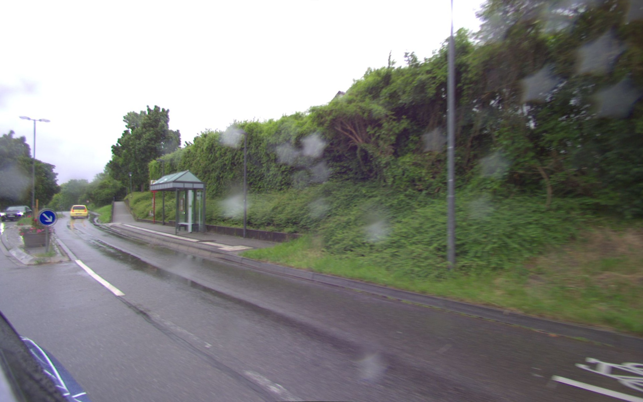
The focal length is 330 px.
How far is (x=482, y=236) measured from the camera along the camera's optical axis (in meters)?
6.38

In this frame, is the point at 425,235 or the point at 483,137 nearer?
the point at 425,235

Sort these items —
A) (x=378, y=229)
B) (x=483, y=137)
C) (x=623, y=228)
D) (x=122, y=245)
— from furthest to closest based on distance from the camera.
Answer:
(x=122, y=245), (x=483, y=137), (x=378, y=229), (x=623, y=228)

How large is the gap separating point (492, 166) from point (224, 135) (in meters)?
15.3

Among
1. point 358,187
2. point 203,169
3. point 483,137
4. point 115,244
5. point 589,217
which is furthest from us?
point 203,169

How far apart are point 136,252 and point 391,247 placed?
8.34m

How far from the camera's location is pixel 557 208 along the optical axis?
670 cm

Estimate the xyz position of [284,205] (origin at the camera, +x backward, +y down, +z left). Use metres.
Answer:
(-13.39, 0.21, 1.27)

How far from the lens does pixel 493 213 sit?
688cm

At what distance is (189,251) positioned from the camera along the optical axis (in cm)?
1230

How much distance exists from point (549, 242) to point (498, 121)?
12.0 ft

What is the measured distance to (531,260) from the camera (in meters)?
5.83

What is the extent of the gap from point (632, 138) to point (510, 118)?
290 cm

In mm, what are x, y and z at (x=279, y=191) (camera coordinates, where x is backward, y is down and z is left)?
(-16074, -396, 1790)

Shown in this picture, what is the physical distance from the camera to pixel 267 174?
56.1ft

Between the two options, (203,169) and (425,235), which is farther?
(203,169)

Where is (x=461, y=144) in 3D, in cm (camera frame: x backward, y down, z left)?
(-1000, -162, -434)

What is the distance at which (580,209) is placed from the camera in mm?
6654

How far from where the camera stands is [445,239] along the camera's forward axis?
657 cm

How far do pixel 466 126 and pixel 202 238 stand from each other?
11181 mm

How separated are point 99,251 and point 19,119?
23269 millimetres

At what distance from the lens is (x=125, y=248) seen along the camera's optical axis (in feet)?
40.0

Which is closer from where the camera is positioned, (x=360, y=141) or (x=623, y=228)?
(x=623, y=228)
